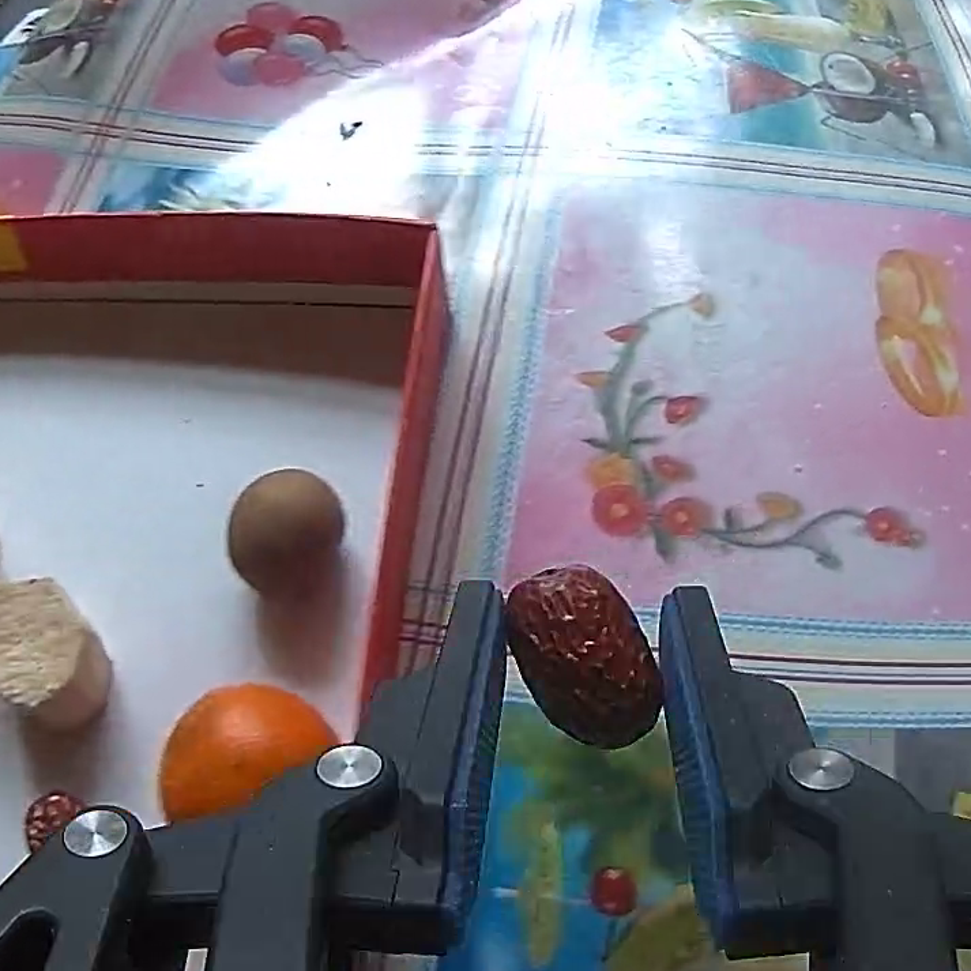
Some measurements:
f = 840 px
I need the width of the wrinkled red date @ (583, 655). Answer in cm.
1.8 centimetres
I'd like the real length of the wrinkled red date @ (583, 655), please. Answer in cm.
2.8 centimetres
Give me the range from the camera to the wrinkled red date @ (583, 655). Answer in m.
0.112 metres
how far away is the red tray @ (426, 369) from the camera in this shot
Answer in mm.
174 millimetres
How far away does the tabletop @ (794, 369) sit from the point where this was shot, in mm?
198 millimetres
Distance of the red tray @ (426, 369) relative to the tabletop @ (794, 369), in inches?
3.4 inches
